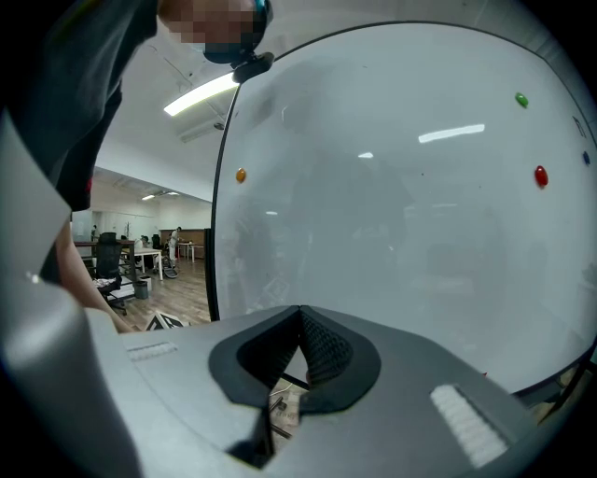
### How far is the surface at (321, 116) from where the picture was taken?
About 0.207m.

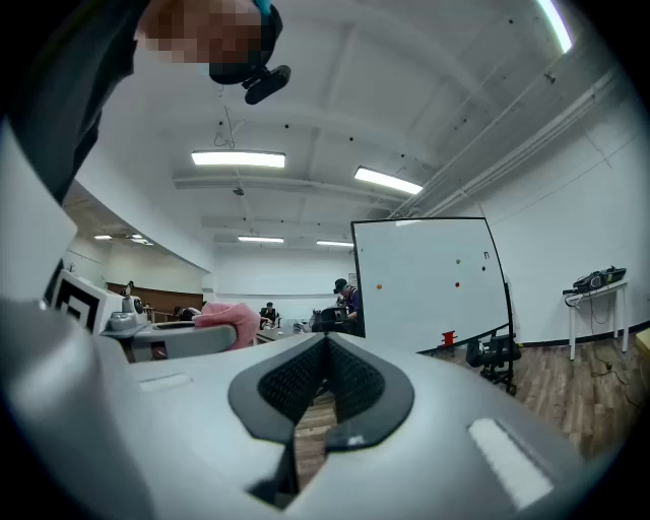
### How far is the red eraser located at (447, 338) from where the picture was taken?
About 0.741m.

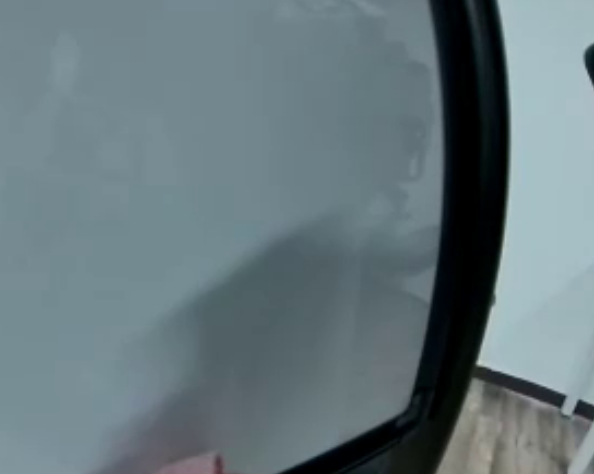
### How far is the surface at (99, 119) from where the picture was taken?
About 0.087m.

